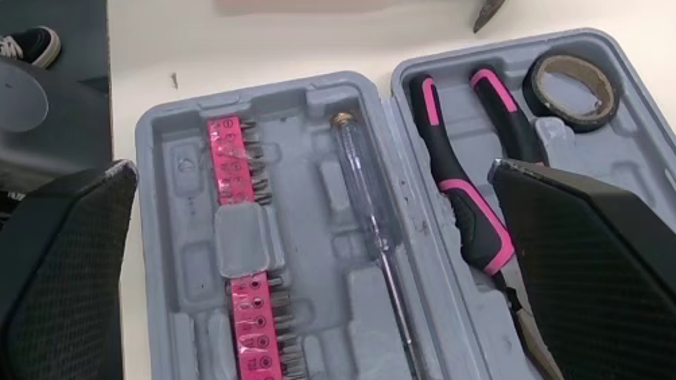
> 34 mm of clearance, enough for the tape roll? (Y/N)
N
> the depth at the tape roll? Answer in millimeters. Just the number.
268
